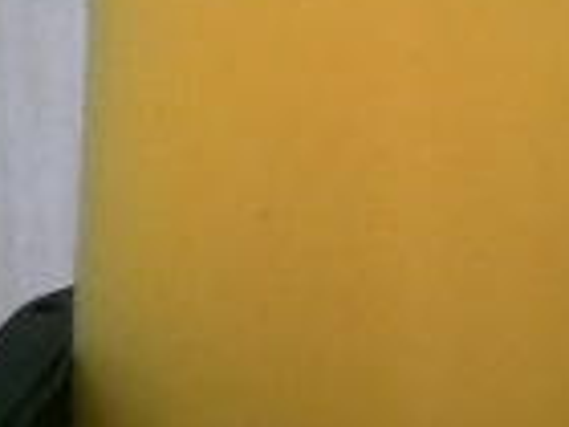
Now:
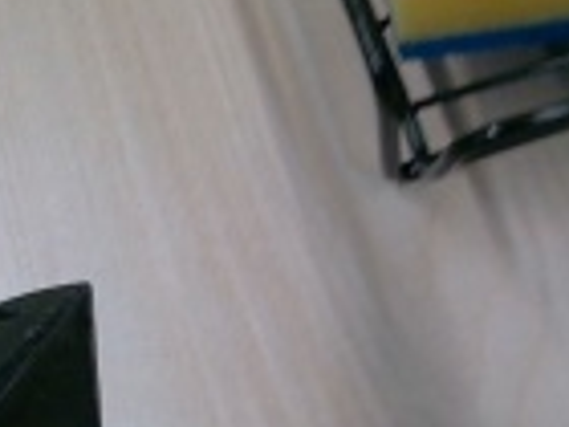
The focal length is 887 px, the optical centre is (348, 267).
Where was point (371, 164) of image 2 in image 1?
out of view
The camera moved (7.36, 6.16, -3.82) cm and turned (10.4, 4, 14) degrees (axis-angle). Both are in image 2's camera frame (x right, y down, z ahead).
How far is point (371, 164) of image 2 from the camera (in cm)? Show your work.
In image 1: out of view, so can't triangulate
Estimated depth ≈ 18.8 cm
